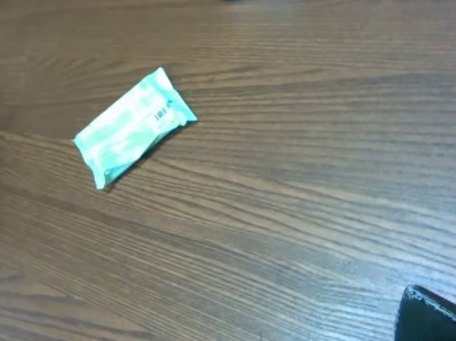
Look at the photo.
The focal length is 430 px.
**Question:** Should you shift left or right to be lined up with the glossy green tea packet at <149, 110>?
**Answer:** Left.

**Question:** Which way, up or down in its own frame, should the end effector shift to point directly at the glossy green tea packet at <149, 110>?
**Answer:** Down.

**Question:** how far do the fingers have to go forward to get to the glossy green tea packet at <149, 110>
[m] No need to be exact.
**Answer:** 0.37 m.

